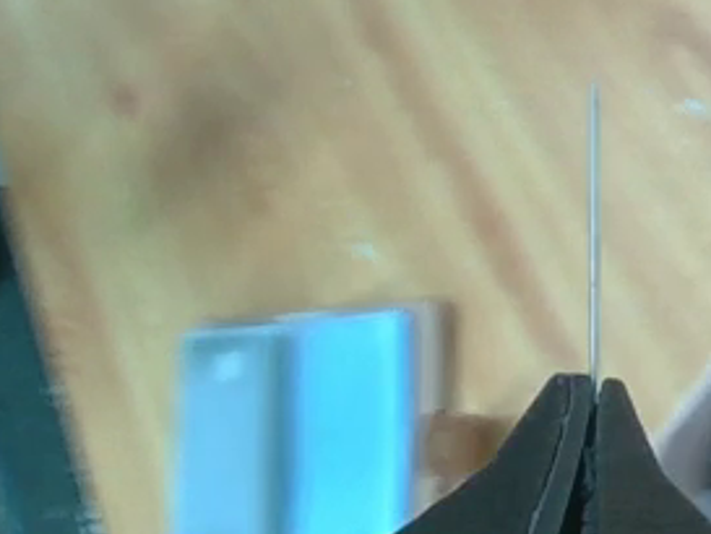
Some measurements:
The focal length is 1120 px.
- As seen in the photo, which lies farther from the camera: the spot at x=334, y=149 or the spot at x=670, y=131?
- The spot at x=334, y=149 is farther.
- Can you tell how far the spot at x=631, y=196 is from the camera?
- The spot at x=631, y=196 sits about 34.1 cm away.
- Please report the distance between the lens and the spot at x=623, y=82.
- The camera is 34.8 cm from the spot at x=623, y=82.
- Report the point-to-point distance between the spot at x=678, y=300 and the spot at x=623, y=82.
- That's roughly 7.4 cm.
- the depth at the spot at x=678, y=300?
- The spot at x=678, y=300 sits about 32.4 cm away.
